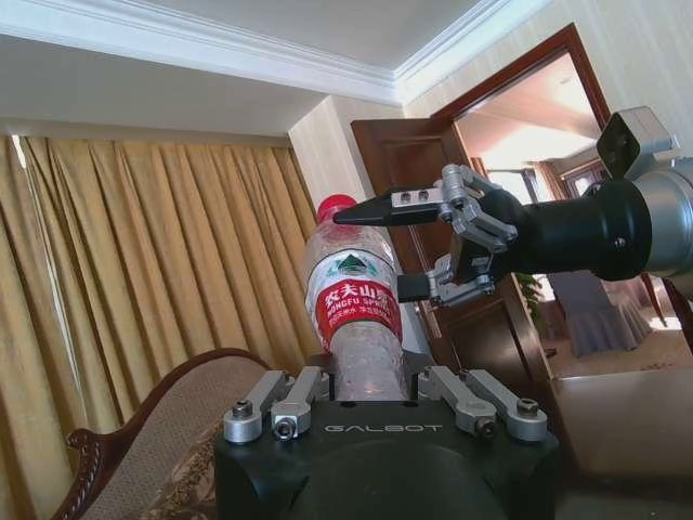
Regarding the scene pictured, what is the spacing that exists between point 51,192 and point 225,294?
3.342 ft

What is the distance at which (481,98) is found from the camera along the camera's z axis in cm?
250.8

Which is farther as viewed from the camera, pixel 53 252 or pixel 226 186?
pixel 226 186

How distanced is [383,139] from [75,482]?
6.765ft

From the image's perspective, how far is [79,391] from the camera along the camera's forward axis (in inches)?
74.61

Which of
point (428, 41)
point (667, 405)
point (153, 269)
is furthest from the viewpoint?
point (428, 41)

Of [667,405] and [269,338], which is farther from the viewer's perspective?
[269,338]

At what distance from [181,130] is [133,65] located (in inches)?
29.26

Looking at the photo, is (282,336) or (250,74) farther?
(282,336)

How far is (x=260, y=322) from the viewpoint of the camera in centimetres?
265.9

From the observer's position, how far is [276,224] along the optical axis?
3006mm

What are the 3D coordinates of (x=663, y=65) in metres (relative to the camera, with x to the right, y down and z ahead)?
(1.414, -0.900, 1.901)

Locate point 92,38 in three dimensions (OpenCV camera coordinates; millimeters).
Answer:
(-945, -841, 1561)

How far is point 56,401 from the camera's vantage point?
1826mm

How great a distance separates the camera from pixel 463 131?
274.5 centimetres

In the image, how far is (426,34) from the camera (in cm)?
255.8

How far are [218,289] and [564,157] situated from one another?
7.250 ft

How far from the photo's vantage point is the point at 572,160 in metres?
2.50

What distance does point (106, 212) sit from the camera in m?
2.24

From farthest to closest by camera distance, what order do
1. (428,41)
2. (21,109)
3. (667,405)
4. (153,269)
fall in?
(428,41)
(153,269)
(21,109)
(667,405)

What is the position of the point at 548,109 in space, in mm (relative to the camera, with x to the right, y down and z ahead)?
(1115, -869, 2359)

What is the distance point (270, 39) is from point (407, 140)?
0.92m

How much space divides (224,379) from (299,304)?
1.12 metres
